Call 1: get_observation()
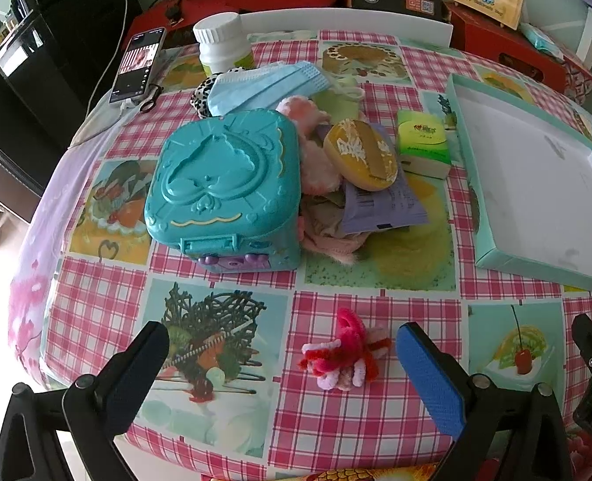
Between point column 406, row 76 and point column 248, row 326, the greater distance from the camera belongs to point column 406, row 76.
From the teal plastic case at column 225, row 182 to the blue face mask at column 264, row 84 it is 12 centimeters.
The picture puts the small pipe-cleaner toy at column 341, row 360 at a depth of 14 centimeters.
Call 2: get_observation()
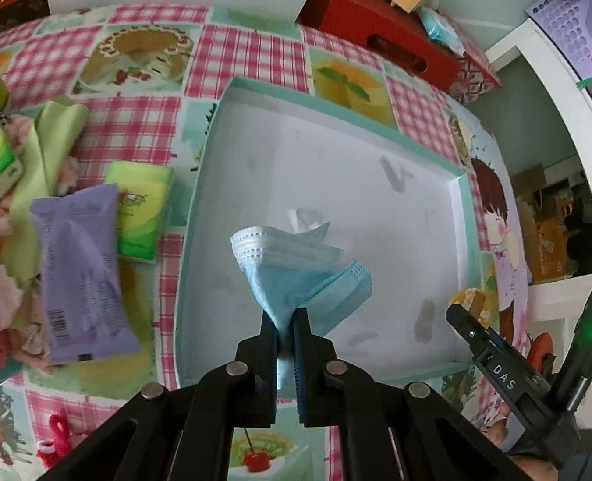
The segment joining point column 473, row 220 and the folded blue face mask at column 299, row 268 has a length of 26 centimeters.
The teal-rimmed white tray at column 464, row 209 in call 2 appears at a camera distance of 28 centimeters.
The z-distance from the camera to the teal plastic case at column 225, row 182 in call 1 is 12 centimeters.
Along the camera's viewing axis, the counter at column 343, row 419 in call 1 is 14 centimeters out.
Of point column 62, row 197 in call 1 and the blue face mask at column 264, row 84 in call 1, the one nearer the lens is the blue face mask at column 264, row 84 in call 1.
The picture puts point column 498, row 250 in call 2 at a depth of 33 centimeters.
